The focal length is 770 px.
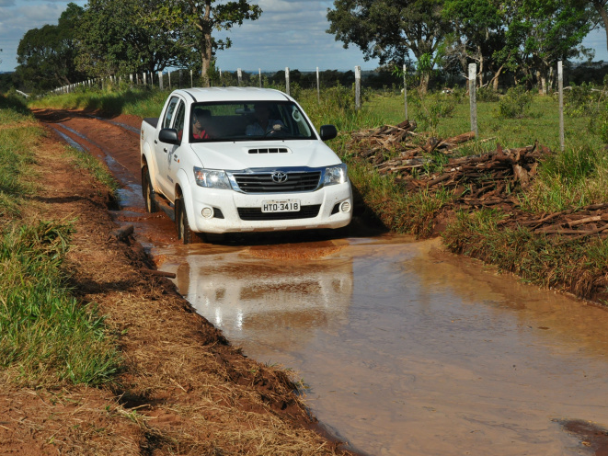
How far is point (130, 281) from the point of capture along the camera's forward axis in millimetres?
6559

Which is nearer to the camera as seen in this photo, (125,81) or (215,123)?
(215,123)

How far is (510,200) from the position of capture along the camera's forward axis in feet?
30.4

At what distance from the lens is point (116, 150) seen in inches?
856

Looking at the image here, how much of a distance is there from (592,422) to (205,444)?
88.8 inches

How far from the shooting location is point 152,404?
4.03 m

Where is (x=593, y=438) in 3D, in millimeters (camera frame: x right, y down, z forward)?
(1570, 1144, 4172)

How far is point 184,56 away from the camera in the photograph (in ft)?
243

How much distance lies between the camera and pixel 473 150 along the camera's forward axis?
38.2 feet

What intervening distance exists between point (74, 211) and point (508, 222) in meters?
5.23

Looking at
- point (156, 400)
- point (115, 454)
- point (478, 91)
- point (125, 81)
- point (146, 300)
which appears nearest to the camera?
point (115, 454)

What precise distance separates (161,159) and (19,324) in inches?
230

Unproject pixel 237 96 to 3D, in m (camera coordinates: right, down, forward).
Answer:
(-0.85, -1.69, 9.98)

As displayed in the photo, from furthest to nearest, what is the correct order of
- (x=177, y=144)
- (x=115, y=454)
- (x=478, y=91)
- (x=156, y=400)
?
(x=478, y=91) → (x=177, y=144) → (x=156, y=400) → (x=115, y=454)

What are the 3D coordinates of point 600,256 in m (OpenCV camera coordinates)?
(2.65, 0.25, 6.89)

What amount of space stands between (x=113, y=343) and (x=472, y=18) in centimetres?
5112

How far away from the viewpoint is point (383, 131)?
538 inches

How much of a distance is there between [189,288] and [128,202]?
19.3ft

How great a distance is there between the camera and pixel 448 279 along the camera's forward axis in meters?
7.81

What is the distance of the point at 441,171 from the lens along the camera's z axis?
34.7ft

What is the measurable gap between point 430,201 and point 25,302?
6010mm

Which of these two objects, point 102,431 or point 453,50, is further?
point 453,50

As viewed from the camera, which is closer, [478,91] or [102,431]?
[102,431]
